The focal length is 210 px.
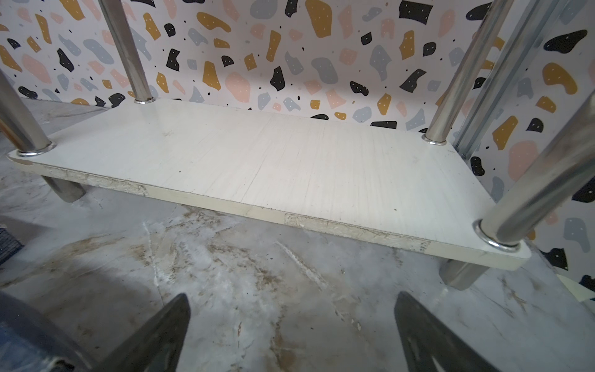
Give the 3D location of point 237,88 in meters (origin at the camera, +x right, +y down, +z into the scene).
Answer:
(-0.124, -0.200, 0.467)

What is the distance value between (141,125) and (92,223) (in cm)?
12.7

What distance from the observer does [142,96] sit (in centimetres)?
34.0

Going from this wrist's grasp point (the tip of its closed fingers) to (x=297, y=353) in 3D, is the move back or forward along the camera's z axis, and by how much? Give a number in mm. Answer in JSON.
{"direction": "forward", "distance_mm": 64}

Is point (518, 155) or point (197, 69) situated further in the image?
point (197, 69)

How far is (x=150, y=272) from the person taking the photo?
20.0cm

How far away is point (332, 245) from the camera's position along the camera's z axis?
0.23 m

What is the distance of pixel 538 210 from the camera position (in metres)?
0.14

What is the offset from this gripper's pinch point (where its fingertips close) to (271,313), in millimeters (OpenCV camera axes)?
(-17, 53, 83)

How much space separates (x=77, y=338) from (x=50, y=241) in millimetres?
122

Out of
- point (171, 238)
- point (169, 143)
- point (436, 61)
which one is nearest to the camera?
point (171, 238)

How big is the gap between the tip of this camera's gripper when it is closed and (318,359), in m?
0.10

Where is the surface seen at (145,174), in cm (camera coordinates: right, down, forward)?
(-14.6, -0.9, 20.7)

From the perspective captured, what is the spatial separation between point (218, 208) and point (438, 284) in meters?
0.22

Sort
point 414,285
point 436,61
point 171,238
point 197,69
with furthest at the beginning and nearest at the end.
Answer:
point 197,69 > point 436,61 > point 171,238 > point 414,285

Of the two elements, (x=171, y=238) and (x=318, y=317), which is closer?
(x=318, y=317)

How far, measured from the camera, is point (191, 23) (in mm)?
408

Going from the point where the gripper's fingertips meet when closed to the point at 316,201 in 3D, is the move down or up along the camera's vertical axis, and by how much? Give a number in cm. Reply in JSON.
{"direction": "up", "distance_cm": 3.5}

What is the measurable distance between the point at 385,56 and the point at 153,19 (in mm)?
460

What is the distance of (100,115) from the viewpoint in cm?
30.0

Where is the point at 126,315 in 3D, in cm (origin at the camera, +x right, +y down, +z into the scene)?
(-13.7, 10.2, 17.2)

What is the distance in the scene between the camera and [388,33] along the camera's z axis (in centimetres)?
37.3

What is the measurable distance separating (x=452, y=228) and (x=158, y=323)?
0.20 metres

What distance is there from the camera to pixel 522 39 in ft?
1.10

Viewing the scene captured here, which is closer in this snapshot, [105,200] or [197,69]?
[105,200]

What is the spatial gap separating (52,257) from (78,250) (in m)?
0.02

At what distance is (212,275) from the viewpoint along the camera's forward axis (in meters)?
0.20
